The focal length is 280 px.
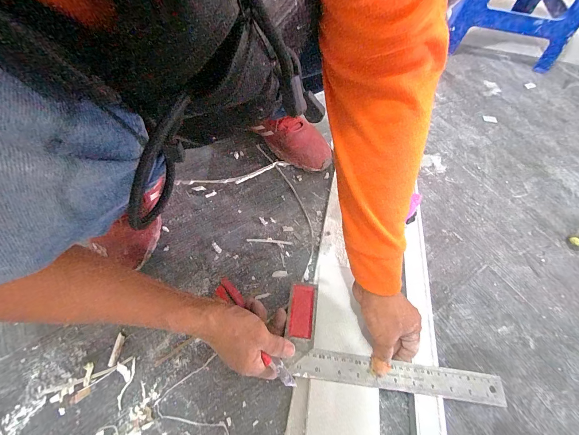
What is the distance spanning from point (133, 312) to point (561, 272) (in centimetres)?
67.5

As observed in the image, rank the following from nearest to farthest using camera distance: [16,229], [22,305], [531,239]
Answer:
[16,229] < [22,305] < [531,239]

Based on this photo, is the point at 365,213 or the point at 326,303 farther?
the point at 326,303

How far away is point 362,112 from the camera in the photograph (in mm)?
242

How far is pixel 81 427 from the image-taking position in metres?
0.34

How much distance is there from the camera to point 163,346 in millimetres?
390

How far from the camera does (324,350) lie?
0.38 meters

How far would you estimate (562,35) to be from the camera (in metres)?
0.70

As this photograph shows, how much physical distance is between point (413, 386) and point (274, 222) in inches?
12.58

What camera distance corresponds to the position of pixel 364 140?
25.4 cm

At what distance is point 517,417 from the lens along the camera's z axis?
37.5 centimetres

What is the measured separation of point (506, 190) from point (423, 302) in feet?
1.12

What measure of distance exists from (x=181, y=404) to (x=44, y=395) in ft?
0.57

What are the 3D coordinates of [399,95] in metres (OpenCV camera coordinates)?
(0.090, -0.100, 0.225)

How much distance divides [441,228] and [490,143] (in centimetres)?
29.1

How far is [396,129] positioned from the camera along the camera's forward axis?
0.24 metres

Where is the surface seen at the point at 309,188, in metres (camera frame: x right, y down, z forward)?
(0.040, -0.058, 0.549)

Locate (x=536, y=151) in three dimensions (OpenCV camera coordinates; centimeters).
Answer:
(57.7, -15.3, 64.3)

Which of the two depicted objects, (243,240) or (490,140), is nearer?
(243,240)

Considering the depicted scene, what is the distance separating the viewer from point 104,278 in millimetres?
285

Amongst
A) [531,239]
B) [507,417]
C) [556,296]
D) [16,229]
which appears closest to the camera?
[16,229]

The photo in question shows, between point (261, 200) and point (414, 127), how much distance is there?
1.092ft

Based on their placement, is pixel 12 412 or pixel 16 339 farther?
pixel 16 339
